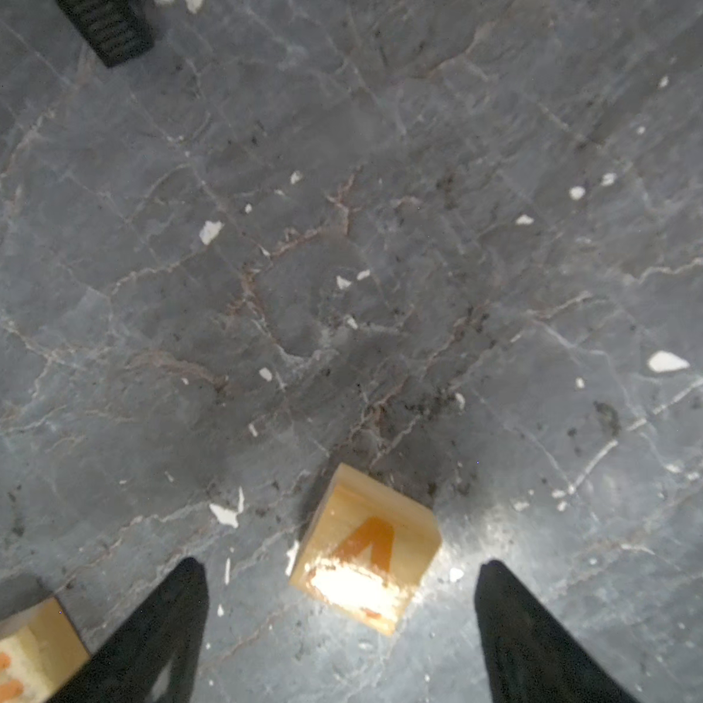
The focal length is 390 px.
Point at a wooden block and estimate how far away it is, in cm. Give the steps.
Position in the image: (373, 540)
Opposite edges: (311, 521), (420, 578)
Size in the image = √((420 - 311)² + (578 - 521)²) = 123 px
True size ≈ 3.0 cm
Depth = focal length × true size / size in the image = 390 × 3.0 / 123 = 9.5 cm
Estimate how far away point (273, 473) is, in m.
0.111
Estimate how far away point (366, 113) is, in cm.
9.5
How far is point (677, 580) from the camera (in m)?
0.107
